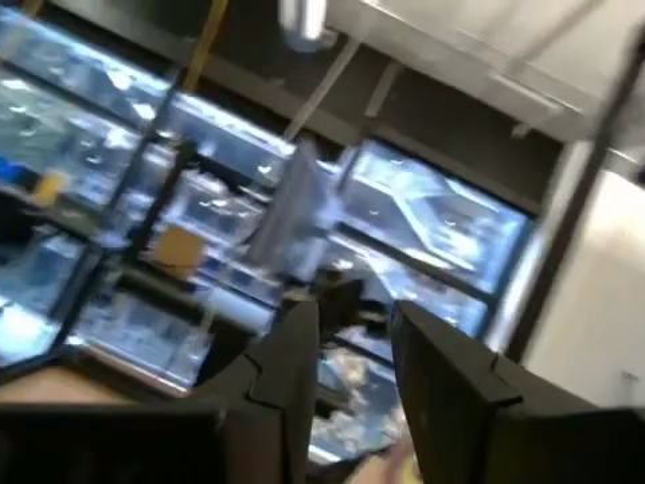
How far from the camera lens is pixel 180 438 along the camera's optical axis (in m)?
0.034

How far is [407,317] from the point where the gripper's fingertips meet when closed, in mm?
18

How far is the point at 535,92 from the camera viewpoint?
2.522m

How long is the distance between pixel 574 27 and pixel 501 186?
93.8cm

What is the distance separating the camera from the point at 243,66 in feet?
8.563

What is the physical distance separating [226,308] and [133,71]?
6.318 ft

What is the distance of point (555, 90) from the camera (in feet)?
8.100

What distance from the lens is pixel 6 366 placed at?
60.3 centimetres

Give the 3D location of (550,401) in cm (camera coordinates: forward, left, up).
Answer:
(6.1, -3.2, -2.2)

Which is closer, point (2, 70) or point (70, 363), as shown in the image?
point (70, 363)

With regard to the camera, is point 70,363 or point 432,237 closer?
point 70,363

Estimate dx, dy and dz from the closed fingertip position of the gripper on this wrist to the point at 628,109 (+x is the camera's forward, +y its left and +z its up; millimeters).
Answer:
(529, -435, 211)

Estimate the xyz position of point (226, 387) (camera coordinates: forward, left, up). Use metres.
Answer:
(0.063, 0.014, -0.021)

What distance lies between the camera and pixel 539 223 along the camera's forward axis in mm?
2719

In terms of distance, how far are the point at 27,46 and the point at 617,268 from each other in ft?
11.738

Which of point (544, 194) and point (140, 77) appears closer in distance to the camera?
point (140, 77)

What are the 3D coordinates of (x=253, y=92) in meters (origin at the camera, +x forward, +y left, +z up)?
(2.612, 0.419, 0.901)

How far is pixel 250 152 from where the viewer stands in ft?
8.433

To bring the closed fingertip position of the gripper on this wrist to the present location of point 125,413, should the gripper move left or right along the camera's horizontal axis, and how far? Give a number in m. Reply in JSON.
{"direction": "left", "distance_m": 0.022}

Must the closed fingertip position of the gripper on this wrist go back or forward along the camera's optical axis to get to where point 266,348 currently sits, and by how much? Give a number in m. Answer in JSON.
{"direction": "back", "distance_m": 0.033}

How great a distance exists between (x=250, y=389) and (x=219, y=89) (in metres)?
2.773

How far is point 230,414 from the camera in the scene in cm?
3.7

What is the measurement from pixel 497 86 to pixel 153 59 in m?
2.030

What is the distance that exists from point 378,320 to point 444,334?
60.0 centimetres

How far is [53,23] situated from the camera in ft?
8.132
